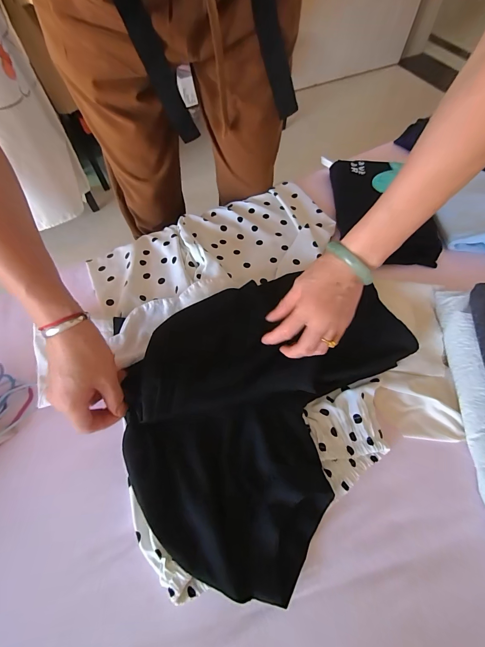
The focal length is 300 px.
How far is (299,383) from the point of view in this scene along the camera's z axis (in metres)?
0.36

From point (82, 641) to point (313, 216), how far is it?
64.1 centimetres

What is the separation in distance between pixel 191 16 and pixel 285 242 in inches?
12.40

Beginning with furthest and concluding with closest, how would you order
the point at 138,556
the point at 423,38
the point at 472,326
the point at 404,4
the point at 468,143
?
1. the point at 423,38
2. the point at 404,4
3. the point at 472,326
4. the point at 138,556
5. the point at 468,143

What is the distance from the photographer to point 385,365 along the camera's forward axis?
402mm

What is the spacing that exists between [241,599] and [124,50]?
65.2 centimetres

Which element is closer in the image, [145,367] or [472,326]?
[145,367]

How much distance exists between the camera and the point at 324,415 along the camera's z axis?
14.62 inches

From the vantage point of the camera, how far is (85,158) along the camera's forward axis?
1144mm

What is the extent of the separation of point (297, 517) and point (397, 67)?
2.31m

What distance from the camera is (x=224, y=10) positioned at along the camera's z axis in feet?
1.23

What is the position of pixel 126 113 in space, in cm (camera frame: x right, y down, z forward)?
(-17.5, -31.5, 44.7)

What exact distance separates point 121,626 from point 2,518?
182 mm

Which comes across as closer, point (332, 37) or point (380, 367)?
point (380, 367)

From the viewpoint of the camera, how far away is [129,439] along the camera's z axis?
34.8cm

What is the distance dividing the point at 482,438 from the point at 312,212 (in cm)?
42.1

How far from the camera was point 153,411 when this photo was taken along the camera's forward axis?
1.107 ft

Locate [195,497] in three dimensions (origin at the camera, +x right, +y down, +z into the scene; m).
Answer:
(-0.050, 0.184, 0.315)

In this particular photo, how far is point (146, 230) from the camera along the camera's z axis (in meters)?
0.63

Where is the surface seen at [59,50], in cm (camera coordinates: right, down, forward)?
(-24.6, -36.6, 39.9)

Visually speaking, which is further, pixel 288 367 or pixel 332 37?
pixel 332 37

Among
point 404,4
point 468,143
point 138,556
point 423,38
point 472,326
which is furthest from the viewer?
point 423,38

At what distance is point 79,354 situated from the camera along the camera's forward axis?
28.9cm
